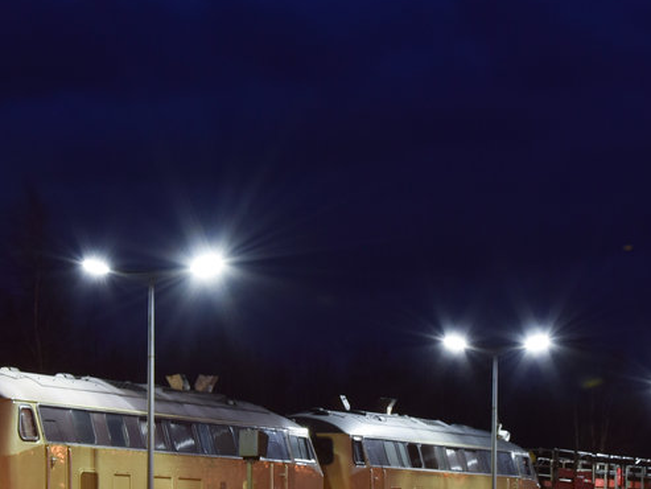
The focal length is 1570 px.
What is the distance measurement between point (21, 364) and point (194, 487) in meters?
19.6

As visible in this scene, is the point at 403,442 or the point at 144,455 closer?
the point at 144,455

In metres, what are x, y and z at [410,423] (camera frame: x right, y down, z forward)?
(2.39, 5.06, 44.27)

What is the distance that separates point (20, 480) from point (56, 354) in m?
22.5

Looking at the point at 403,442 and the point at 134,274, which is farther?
the point at 403,442

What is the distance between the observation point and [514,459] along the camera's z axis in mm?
47925

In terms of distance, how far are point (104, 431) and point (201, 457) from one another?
3.13 meters

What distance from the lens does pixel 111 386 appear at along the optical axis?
34.6 metres

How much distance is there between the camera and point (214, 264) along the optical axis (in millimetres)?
31357

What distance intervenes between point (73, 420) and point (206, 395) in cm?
604

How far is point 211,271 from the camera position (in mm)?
31275

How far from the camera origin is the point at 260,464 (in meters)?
37.0

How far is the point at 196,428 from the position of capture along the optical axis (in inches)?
1401

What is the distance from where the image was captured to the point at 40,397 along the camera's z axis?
3129 cm

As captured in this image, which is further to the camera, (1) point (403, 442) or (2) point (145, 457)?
(1) point (403, 442)

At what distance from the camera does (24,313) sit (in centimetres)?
5267

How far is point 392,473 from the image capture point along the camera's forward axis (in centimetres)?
4196

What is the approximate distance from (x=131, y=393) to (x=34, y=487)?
4.79m

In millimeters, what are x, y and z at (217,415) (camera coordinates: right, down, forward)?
(-2520, 3989, 36699)

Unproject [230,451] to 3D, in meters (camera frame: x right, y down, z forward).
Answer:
(-2.23, 4.84, 36.83)

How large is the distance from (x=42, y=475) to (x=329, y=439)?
11943mm
